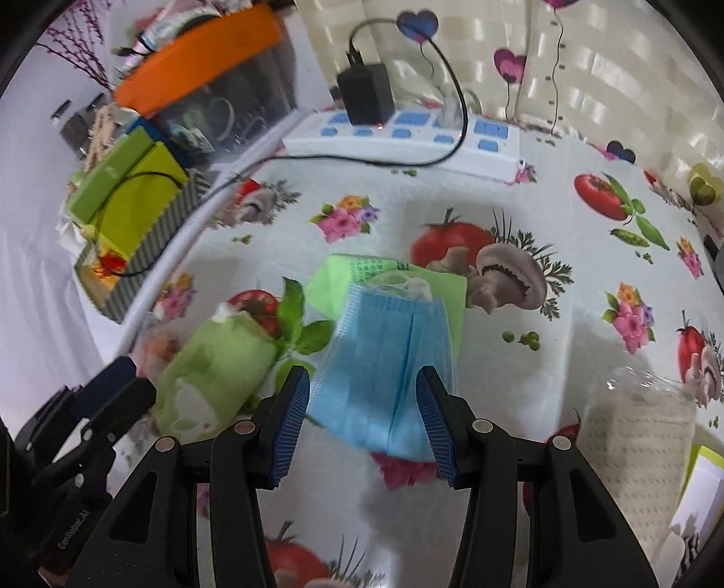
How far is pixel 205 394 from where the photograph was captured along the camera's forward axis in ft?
0.50

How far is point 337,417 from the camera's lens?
0.14 metres

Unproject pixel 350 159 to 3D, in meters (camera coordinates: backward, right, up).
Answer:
(-0.266, -0.011, 0.151)

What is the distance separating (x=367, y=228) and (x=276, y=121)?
32.3 centimetres

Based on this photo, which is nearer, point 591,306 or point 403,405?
point 403,405

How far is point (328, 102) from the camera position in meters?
0.36

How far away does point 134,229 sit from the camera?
0.26 meters

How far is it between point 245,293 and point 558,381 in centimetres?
23.4

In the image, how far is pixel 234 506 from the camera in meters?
0.05

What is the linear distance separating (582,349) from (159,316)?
1.177ft

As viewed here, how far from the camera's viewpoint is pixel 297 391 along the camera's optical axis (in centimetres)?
10.2

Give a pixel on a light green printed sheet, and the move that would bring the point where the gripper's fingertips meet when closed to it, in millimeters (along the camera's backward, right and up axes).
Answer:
[357,276], offset (-57, -3, 55)

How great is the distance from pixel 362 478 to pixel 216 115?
0.45m

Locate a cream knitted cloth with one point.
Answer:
(642, 457)

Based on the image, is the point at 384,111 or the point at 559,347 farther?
the point at 384,111

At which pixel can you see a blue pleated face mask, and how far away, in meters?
(389, 362), 0.124 meters

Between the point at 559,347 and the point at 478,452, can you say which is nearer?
the point at 478,452

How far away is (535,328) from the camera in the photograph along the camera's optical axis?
15.0 cm

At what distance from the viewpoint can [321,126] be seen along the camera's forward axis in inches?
10.77

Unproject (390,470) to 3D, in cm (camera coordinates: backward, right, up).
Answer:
(-13.4, 1.7, -9.3)
